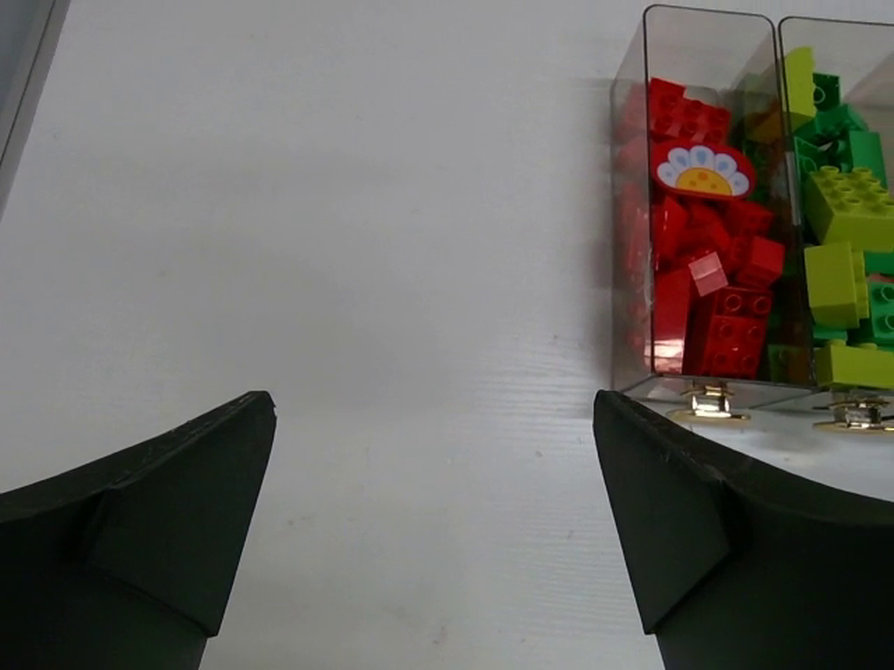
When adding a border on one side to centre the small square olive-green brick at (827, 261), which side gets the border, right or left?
right
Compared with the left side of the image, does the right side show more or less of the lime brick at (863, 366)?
more
